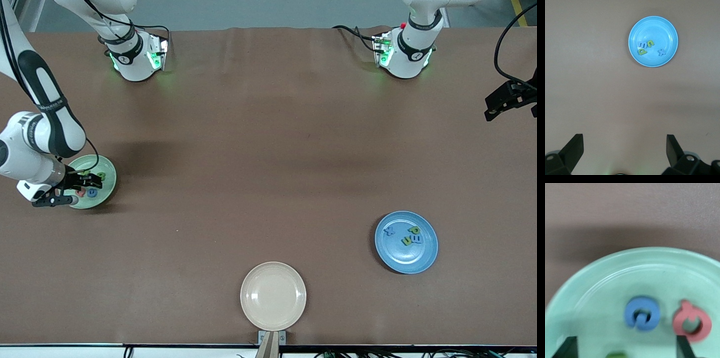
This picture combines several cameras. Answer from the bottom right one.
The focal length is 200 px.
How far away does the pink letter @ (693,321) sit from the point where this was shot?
17.7cm
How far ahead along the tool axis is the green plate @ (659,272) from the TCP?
1.3cm
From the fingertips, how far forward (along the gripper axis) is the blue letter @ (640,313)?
1.9cm
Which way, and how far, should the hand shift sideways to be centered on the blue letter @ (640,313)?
right 1.2cm
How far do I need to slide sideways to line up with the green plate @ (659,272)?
right 2.7cm
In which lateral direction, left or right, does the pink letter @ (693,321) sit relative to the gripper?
right
